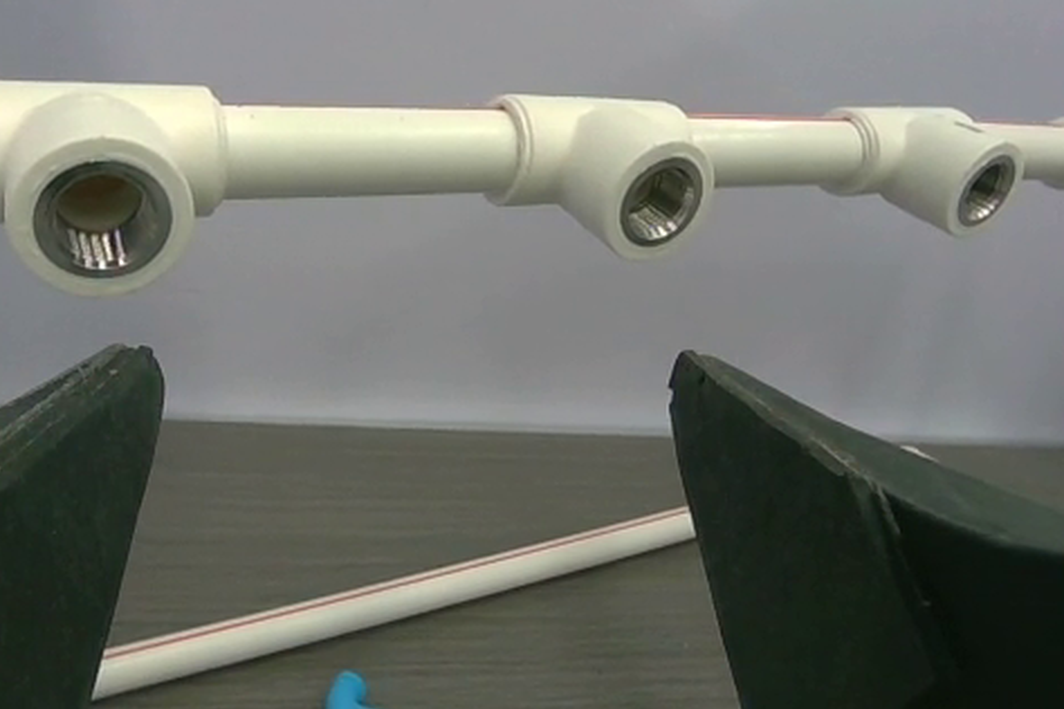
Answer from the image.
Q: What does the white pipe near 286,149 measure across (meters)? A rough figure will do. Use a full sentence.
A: A grasp on the white pipe near 286,149 requires a jaw opening of about 0.02 m.
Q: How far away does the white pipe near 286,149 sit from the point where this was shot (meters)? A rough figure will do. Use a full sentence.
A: From the lens, the white pipe near 286,149 is about 0.22 m away.
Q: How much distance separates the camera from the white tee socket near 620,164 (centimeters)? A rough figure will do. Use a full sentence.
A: In this image, the depth of the white tee socket near 620,164 is roughly 24 cm.
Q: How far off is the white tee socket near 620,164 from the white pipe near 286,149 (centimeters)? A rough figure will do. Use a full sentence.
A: Measured in 3D, the distance from the white pipe near 286,149 to the white tee socket near 620,164 is 9 cm.
